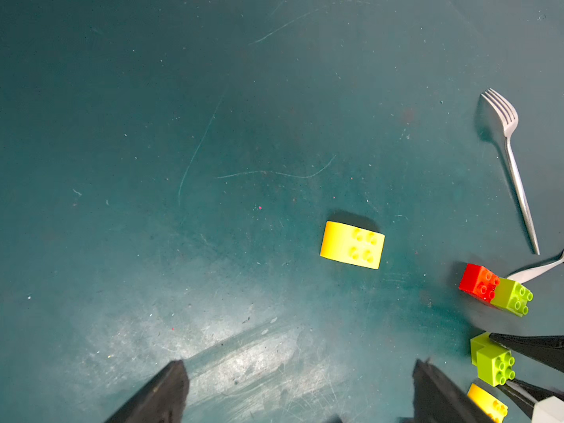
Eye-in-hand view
width of the lime green square studded brick @ [512, 298]: 38 mm
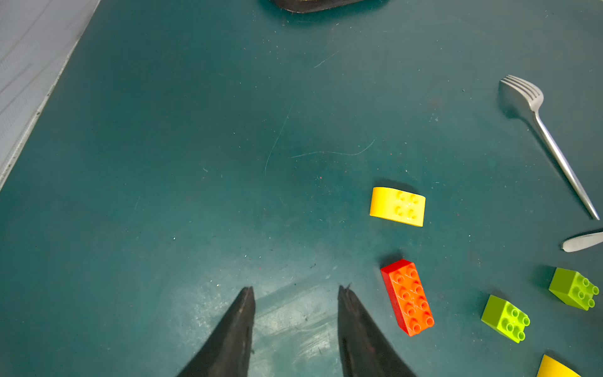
width of the yellow square brick @ [399, 206]: 32 mm
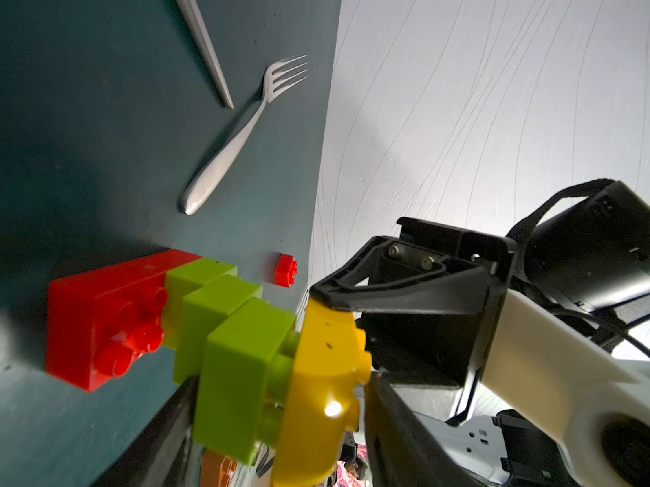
width of the lime green brick @ [246, 365]: 24 mm
